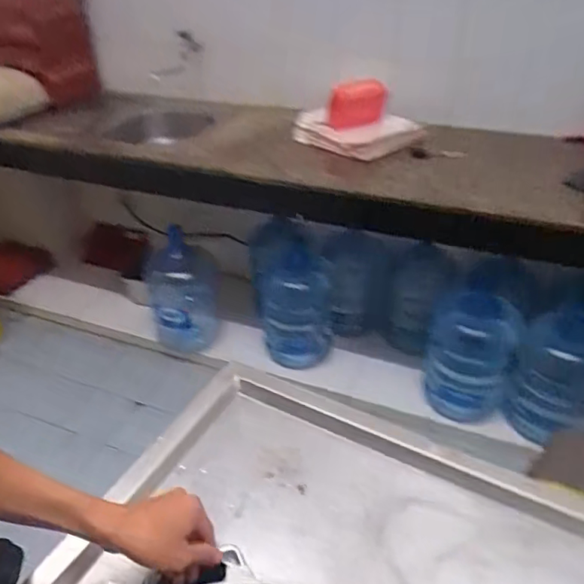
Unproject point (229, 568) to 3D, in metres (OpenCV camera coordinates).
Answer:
(-0.069, 0.306, 0.580)

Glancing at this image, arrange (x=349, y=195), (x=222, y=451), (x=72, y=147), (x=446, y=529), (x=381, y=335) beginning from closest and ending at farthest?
(x=446, y=529)
(x=222, y=451)
(x=349, y=195)
(x=72, y=147)
(x=381, y=335)

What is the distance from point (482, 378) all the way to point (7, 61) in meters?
1.78

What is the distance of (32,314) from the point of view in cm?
214.5

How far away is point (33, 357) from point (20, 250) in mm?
534

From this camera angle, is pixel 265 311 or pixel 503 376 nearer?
pixel 503 376

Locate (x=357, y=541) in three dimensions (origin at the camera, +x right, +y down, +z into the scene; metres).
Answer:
(0.077, 0.296, 0.622)

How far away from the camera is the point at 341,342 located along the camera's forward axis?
2.06 metres

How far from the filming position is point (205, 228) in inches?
88.23

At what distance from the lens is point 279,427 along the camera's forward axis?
744mm

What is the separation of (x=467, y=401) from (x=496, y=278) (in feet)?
1.55

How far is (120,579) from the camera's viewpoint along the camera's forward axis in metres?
0.58

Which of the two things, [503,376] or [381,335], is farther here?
[381,335]

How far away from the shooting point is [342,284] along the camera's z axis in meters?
1.91

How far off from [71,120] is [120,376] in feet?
3.08

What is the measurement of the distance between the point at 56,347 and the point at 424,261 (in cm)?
144.6

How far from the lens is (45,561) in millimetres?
569

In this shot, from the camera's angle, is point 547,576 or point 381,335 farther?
point 381,335

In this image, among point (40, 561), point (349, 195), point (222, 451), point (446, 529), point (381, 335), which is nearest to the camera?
point (40, 561)

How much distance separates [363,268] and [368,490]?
4.080 feet

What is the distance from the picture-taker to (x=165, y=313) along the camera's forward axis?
200.8cm

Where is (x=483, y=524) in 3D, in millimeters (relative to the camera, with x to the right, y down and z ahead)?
(230, 279, 628)

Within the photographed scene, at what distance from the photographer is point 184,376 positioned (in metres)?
1.96
